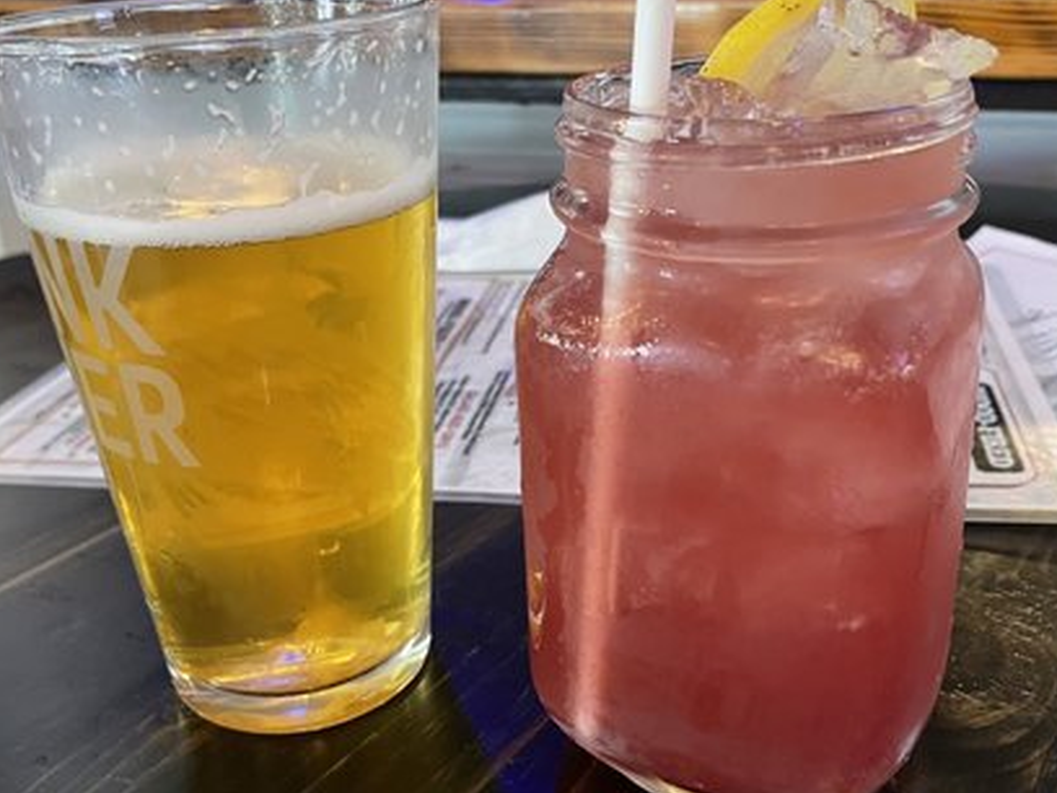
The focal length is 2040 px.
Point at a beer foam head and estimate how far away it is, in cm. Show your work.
Location: (224, 195)
Endpoints: (22, 206), (431, 180)
Size in pixels = √((431 - 22)² + (206 - 180)²) = 410 px
True size ≈ 8.0 cm
Distance from the camera = focal length × true size / size in pixels = 2040 × 8.0 / 410 = 39.8 cm
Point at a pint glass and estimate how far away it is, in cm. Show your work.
Location: (244, 317)
Endpoints: (187, 1), (317, 726)
Size in pixels = √((317 - 187)² + (726 - 1)²) = 737 px
True size ≈ 14.6 cm
Distance from the camera = focal length × true size / size in pixels = 2040 × 14.6 / 737 = 40.4 cm
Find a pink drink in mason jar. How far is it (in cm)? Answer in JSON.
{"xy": [747, 441], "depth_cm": 36.6}
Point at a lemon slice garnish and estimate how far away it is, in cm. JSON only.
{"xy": [791, 16], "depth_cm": 37.5}
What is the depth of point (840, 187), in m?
0.36
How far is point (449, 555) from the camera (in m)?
0.49
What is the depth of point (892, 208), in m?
0.36
